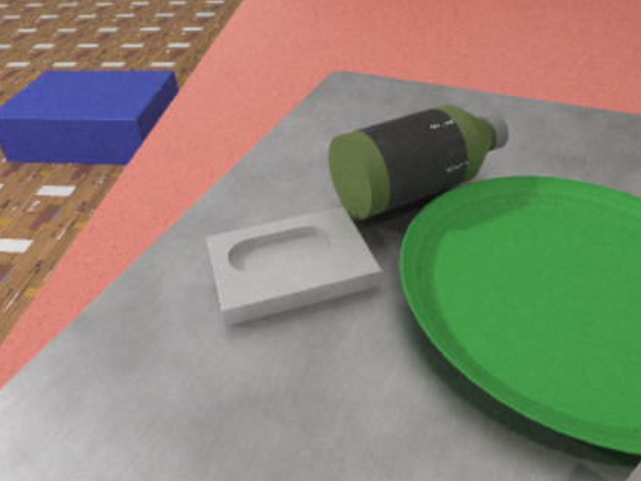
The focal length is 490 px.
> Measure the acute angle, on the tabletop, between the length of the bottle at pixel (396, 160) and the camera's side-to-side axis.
27°
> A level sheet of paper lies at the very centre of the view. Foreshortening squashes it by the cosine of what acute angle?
47°
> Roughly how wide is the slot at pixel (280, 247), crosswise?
0.03 m
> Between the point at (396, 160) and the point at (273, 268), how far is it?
0.11 m
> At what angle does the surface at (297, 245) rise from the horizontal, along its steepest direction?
0°
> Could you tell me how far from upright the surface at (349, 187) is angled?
0°
